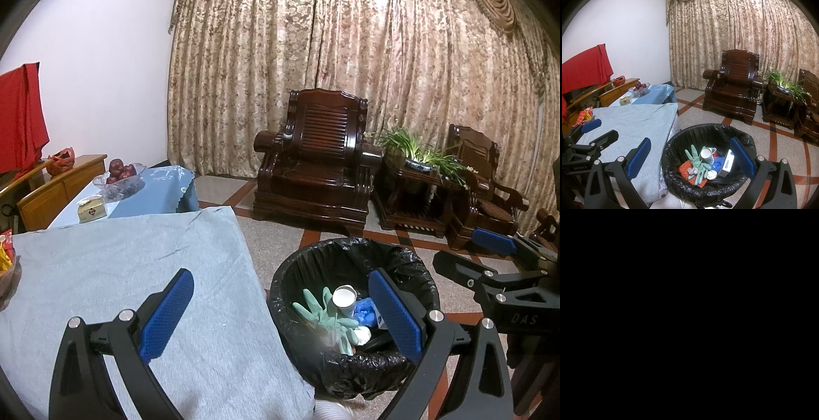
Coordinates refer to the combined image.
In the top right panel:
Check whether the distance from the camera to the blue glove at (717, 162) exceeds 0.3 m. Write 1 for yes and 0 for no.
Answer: 1
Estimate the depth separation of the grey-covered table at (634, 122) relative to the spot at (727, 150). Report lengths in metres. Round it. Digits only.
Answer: 0.13
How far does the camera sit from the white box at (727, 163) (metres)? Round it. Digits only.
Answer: 0.31
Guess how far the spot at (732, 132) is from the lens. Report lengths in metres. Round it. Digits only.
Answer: 0.40
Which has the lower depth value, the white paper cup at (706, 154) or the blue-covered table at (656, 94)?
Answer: white paper cup
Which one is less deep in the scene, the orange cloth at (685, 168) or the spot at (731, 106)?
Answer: orange cloth at (685, 168)
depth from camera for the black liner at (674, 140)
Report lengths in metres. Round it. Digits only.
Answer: 0.39
